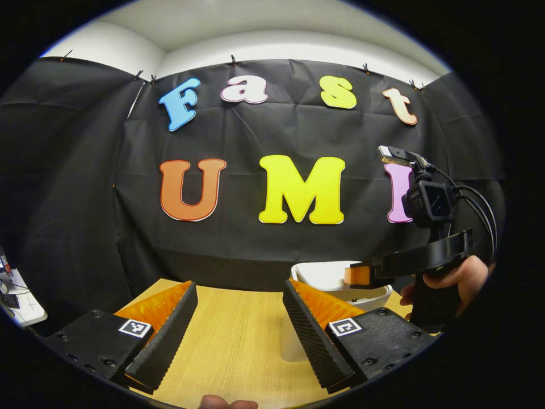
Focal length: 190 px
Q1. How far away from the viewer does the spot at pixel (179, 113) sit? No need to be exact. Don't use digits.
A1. sixty-two centimetres

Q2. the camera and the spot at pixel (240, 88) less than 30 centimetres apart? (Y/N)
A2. N

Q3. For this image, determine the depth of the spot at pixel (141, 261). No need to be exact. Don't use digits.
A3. sixty centimetres

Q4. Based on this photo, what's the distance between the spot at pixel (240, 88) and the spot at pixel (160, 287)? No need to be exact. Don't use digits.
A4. one hundred two centimetres

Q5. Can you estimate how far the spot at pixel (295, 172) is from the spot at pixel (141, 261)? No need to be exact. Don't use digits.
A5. seventy-eight centimetres

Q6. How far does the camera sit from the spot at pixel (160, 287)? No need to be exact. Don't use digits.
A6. fifty-three centimetres

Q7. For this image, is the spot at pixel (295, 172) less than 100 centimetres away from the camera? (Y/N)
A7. Y

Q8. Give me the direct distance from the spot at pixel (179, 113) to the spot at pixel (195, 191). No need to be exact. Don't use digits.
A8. forty-two centimetres

